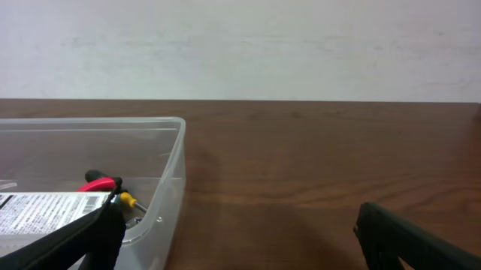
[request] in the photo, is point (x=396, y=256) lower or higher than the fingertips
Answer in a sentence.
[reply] In the photo, point (x=396, y=256) appears lower than the fingertips.
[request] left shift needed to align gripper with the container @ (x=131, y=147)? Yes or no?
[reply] Yes.
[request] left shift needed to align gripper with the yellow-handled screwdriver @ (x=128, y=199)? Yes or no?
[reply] Yes.
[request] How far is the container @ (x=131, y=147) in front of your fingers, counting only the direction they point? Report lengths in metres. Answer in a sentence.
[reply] In the gripper's forward direction, the gap from the tips to the container @ (x=131, y=147) measures 0.24 metres.
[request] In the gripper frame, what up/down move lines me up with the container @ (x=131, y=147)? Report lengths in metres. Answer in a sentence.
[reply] In the tool frame, the vertical correction needed to align with the container @ (x=131, y=147) is 0.09 metres down.
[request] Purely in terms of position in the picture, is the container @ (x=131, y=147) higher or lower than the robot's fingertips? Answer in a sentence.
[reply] The container @ (x=131, y=147) is higher in the picture.
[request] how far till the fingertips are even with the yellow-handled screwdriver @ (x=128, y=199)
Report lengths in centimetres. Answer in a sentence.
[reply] Counting only the direction the gripper points, the yellow-handled screwdriver @ (x=128, y=199) is ahead of the jaw tips by 18 centimetres.
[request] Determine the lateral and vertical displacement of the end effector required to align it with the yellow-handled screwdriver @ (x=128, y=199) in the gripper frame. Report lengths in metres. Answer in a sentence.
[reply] The alignment correction needed for the yellow-handled screwdriver @ (x=128, y=199) in gripper coordinates is 0.14 metres left and 0.13 metres down.
